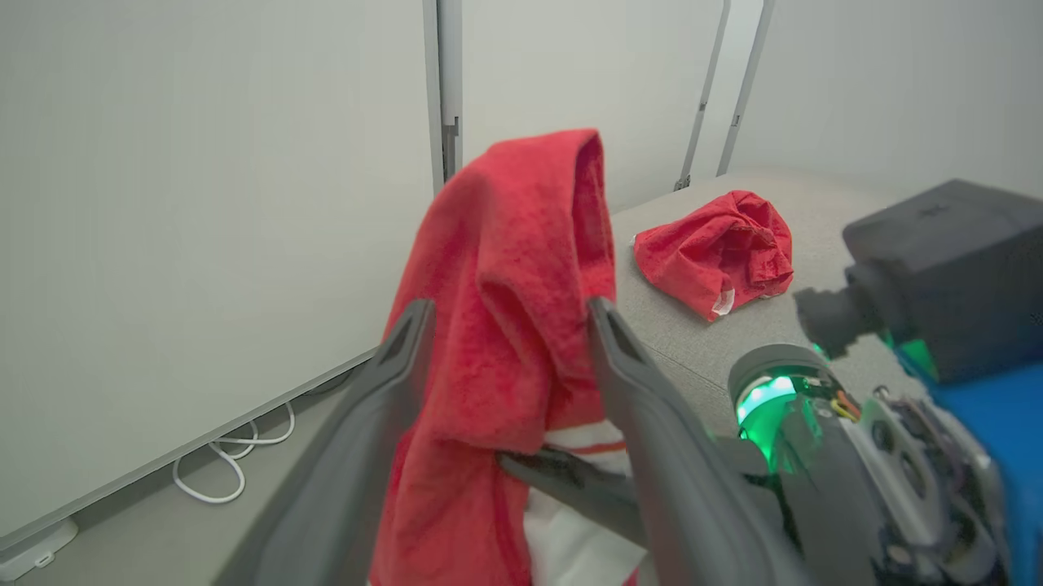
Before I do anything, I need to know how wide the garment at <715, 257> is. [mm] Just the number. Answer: 122
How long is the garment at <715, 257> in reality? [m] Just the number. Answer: 0.182
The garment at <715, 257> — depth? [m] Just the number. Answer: 0.462
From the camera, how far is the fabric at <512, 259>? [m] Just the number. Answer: 0.101
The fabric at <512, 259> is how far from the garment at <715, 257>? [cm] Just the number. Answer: 42.9
